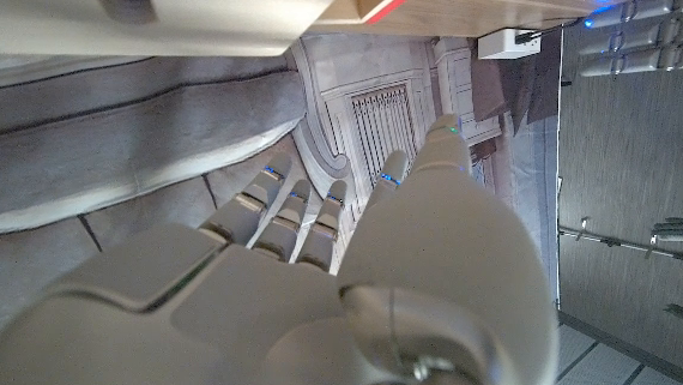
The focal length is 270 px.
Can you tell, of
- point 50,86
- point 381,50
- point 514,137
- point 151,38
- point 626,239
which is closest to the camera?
point 151,38

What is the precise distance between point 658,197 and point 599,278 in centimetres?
50.7

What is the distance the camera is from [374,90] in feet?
1.818

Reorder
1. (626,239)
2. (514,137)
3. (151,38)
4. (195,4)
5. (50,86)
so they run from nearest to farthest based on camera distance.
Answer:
(195,4), (151,38), (50,86), (514,137), (626,239)

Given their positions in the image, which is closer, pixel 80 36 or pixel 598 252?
pixel 80 36

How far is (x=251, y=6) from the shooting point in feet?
0.376

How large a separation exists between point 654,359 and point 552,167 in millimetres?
1368

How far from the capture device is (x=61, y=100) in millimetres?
380

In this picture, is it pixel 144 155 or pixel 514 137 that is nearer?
pixel 144 155

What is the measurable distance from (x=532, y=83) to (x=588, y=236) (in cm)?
128.3

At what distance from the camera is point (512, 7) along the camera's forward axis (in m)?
0.468

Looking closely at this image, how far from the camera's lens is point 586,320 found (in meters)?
1.554

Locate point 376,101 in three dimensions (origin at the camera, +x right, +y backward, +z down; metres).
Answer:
(0.075, -0.558, -0.174)

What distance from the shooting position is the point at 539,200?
0.820 m

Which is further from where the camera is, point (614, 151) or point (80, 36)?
point (614, 151)

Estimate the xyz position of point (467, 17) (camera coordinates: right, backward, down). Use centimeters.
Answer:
(23.7, -49.5, -30.0)

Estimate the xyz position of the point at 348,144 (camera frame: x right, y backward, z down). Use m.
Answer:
(0.015, -0.542, -0.089)

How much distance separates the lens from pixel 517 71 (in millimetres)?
726

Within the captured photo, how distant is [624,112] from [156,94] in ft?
6.350

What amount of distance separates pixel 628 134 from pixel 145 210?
197.5 cm

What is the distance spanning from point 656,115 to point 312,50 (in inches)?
66.20

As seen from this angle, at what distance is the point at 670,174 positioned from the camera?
3.839ft

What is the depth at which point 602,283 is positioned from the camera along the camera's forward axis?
4.760 ft
